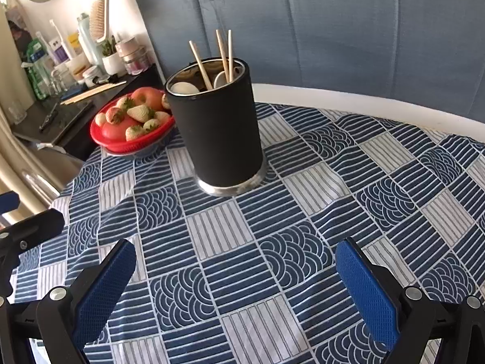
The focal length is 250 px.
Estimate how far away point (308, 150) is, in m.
0.387
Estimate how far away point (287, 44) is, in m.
0.447
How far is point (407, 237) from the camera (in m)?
0.251
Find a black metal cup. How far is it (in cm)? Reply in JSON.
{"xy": [216, 121], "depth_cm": 27.6}
